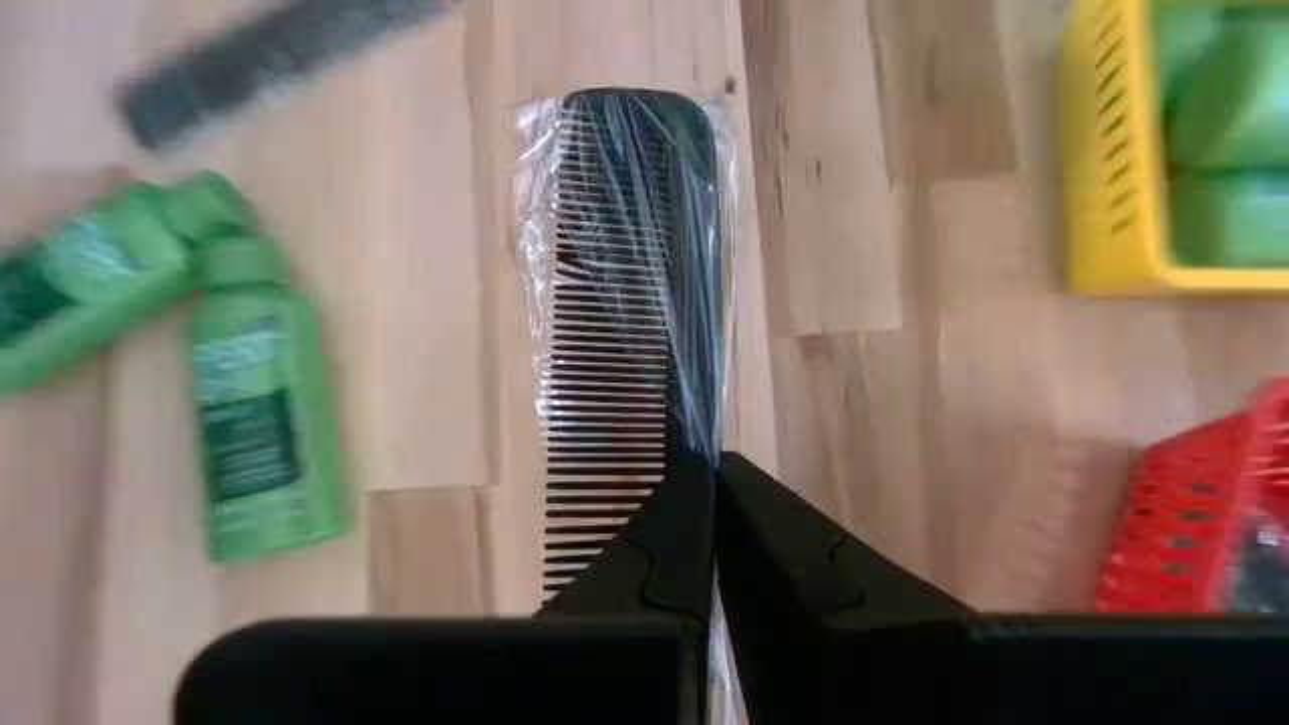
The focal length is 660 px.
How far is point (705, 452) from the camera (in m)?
0.11
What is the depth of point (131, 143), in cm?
23.8
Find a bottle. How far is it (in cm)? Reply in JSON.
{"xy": [262, 385], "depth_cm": 19.3}
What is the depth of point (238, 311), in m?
0.20
